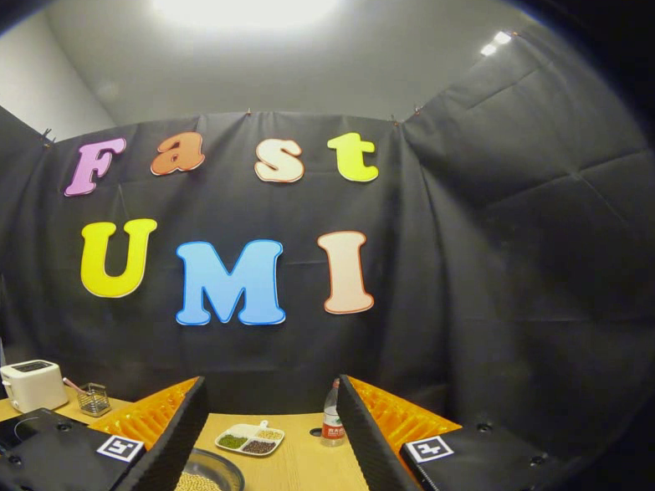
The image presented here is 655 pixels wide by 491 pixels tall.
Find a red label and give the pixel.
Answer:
(333,425)

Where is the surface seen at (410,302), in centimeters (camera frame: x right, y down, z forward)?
(28.2, 20.6, 85.2)

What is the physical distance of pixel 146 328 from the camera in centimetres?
69.4

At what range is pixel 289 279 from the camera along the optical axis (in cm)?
84.6

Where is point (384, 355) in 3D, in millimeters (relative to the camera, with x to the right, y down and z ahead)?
(205, 406, 822)

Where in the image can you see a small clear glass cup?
[94, 399]

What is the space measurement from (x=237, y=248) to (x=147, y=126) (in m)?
0.812

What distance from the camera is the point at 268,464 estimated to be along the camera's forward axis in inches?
15.61

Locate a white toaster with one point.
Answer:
[32,385]

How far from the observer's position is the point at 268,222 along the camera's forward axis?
88.7 centimetres

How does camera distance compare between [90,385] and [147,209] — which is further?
[147,209]

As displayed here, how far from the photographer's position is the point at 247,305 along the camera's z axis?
788mm

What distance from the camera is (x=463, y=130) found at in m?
0.742

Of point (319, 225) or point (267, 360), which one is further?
point (319, 225)

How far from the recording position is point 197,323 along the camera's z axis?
738 mm

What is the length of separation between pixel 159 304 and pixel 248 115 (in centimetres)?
96.0

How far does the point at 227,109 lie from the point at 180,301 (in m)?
2.257

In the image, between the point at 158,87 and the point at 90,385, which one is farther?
the point at 158,87

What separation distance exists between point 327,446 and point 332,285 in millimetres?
553

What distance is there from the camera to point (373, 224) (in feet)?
3.163
